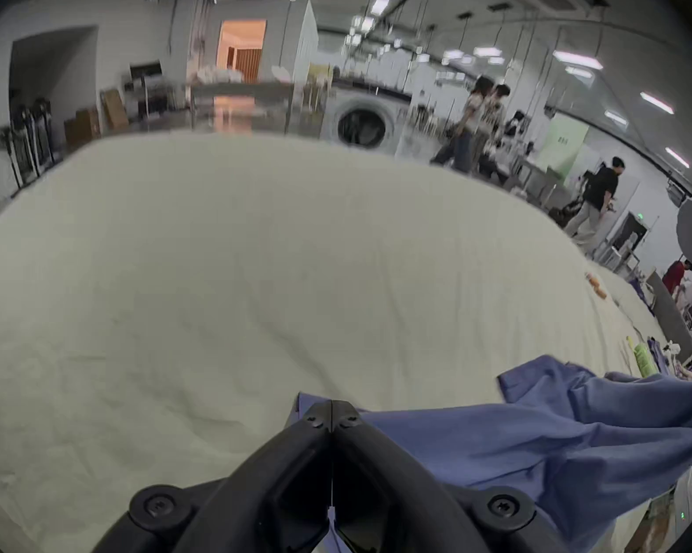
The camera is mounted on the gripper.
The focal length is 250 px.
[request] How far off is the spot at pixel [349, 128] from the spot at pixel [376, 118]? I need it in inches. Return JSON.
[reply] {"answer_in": 8.8}
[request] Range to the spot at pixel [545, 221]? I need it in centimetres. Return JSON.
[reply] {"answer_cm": 83.6}
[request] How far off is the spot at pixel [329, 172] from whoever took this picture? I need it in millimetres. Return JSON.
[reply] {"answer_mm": 512}
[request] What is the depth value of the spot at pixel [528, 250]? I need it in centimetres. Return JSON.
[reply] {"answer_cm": 50.0}
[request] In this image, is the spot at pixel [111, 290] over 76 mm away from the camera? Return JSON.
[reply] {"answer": true}
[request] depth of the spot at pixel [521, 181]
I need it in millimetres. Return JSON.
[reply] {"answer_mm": 4973}
